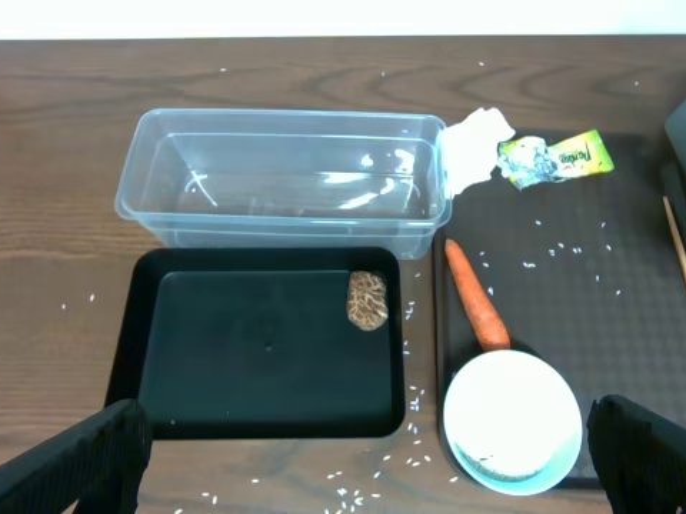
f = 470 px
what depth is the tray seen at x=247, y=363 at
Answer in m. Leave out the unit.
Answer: 0.468
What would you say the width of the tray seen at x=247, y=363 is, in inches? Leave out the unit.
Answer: 7.4
